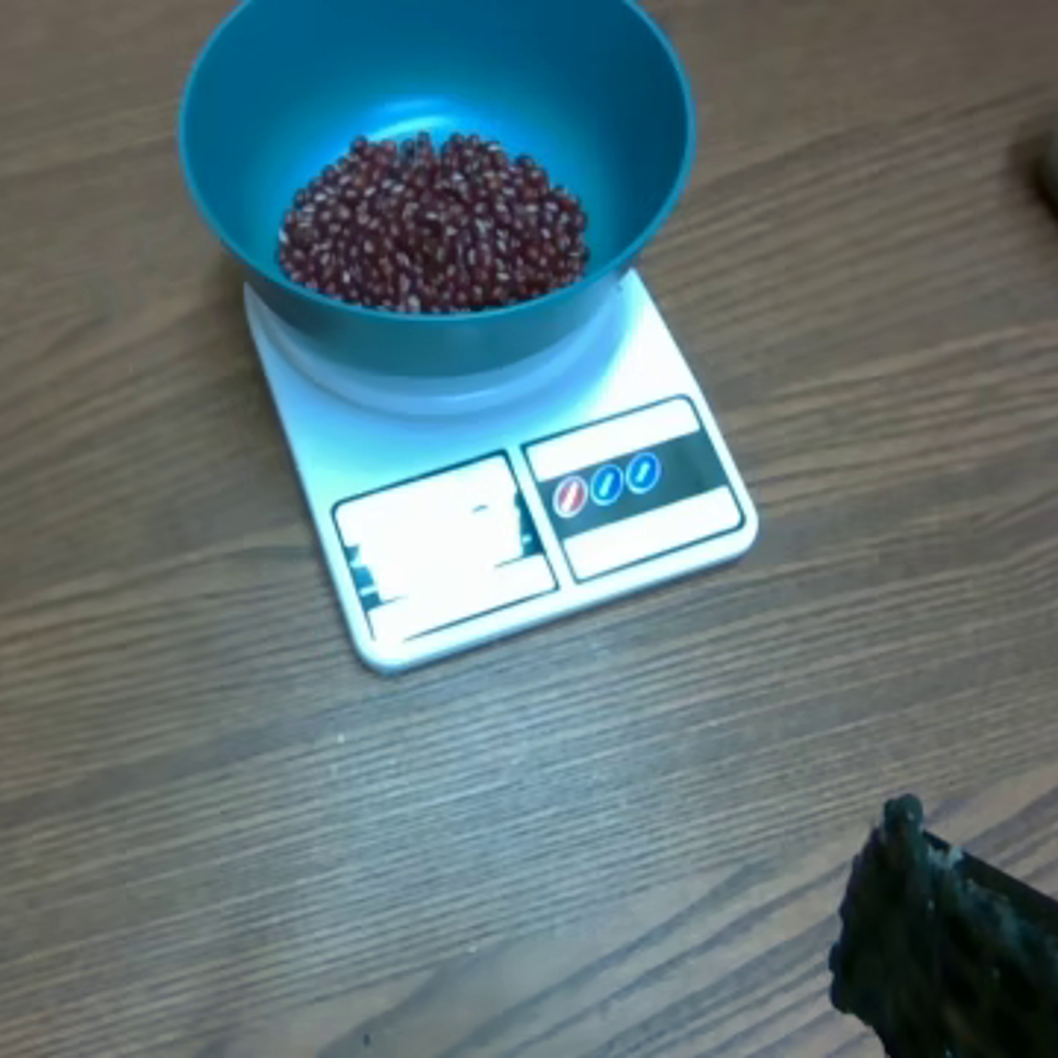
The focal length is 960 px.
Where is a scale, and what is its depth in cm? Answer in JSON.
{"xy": [521, 489], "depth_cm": 34.5}
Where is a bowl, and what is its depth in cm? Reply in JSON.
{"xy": [548, 74], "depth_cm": 36.3}
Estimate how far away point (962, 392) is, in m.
0.382
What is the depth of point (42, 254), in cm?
41.8
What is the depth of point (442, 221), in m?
0.361
